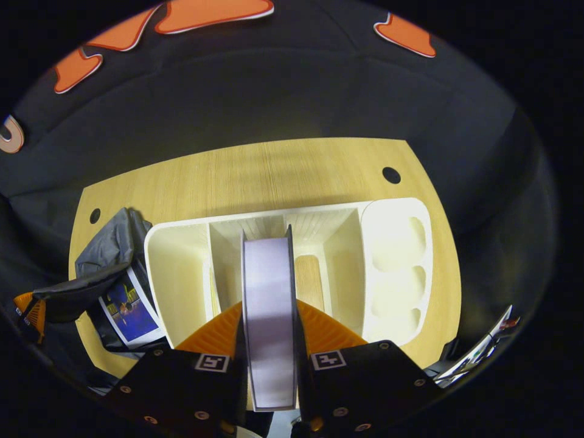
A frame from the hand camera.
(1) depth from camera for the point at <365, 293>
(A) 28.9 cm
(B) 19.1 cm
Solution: B
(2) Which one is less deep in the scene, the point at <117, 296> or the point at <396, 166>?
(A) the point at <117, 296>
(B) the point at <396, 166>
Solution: A
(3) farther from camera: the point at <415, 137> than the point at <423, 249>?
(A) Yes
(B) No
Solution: A
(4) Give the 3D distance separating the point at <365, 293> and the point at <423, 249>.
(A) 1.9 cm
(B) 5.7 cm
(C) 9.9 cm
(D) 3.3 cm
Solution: C
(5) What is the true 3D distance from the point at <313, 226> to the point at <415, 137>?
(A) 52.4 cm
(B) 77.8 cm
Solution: A
